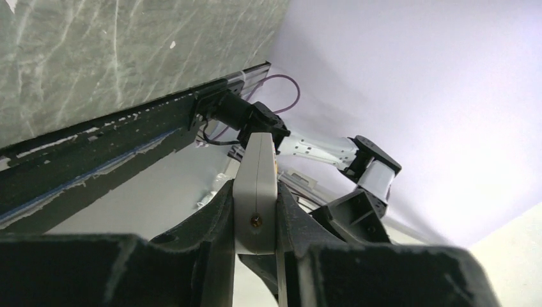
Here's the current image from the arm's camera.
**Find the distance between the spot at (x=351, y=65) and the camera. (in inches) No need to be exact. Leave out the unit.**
29

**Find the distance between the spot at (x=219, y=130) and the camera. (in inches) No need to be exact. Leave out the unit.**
26

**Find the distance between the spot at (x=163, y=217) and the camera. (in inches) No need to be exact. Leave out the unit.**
26

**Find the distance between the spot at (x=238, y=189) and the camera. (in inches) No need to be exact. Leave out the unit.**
5

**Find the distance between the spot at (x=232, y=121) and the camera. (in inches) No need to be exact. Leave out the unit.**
21

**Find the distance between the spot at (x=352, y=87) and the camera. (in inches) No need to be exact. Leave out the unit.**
29

